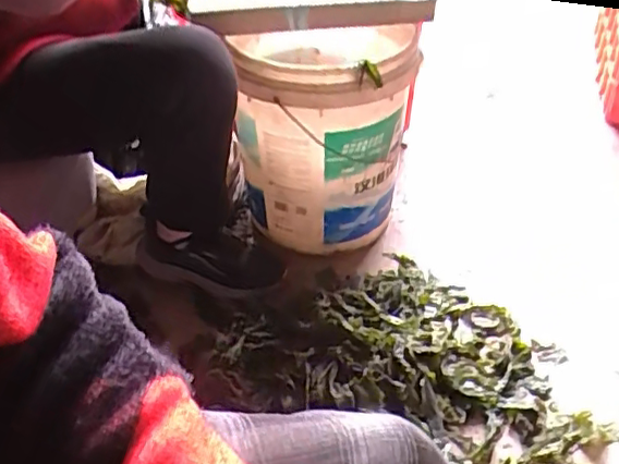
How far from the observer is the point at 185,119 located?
0.925 m

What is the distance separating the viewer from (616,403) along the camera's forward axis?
0.921 metres

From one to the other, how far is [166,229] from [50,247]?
0.670 metres

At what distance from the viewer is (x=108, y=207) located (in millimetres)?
1097

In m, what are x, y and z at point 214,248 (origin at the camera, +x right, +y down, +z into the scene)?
(-0.152, 0.027, 1.047)

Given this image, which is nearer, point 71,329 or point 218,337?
point 71,329

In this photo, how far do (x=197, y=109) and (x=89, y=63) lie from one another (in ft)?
0.758

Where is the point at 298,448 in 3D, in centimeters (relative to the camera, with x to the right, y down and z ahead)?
(-0.7, 13.4, 40.5)

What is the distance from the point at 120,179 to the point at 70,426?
798 mm

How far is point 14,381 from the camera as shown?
295 millimetres

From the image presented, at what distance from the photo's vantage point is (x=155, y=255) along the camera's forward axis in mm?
1093

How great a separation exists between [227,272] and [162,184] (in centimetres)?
17.3

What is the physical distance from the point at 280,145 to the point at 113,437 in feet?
2.380

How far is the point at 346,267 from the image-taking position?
1.180m

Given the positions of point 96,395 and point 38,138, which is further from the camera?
point 38,138

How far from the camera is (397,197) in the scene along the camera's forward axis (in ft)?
4.410

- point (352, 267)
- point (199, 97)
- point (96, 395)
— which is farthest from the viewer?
point (352, 267)

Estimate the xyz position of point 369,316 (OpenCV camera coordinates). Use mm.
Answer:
(92, 129, 998)

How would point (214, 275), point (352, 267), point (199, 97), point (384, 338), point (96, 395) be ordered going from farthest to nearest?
1. point (352, 267)
2. point (214, 275)
3. point (384, 338)
4. point (199, 97)
5. point (96, 395)

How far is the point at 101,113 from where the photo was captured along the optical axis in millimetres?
1048

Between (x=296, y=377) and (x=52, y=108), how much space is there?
23.46 inches

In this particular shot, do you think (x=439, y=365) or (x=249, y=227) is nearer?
(x=439, y=365)

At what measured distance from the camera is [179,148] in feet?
3.195
